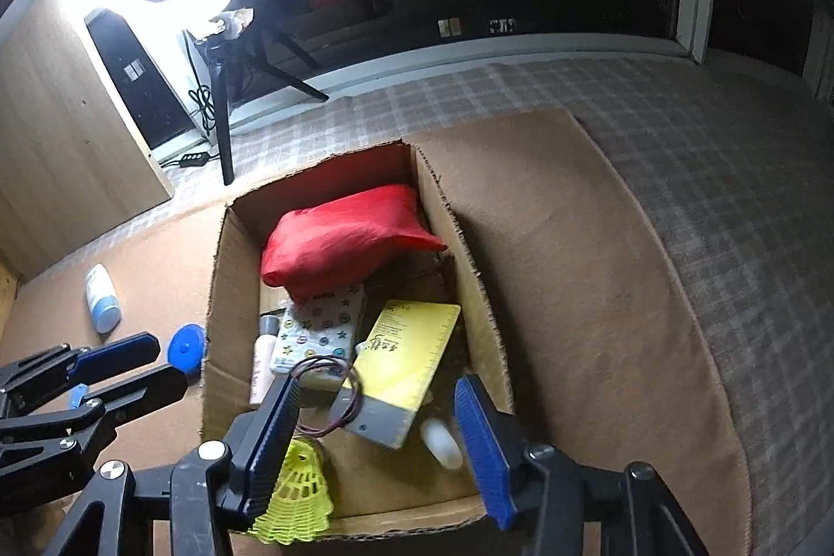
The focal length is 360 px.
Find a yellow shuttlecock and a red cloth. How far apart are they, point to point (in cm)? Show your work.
Yellow shuttlecock: pixel (298, 511), depth ≈ 14.6 cm
Red cloth: pixel (324, 247), depth ≈ 21.8 cm
Difference in the image plane ≈ 13.4 cm
Depth difference = 21.8 - 14.6 = 7.2 cm
Straight-line distance = sqrt(difference in the image plane^2 + depth difference^2) = sqrt(13.4^2 + 7.2^2) = 15.2 cm
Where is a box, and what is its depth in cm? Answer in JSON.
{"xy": [385, 492], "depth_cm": 19.5}
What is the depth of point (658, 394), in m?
0.176
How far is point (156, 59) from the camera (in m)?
0.352
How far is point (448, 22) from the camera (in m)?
0.417
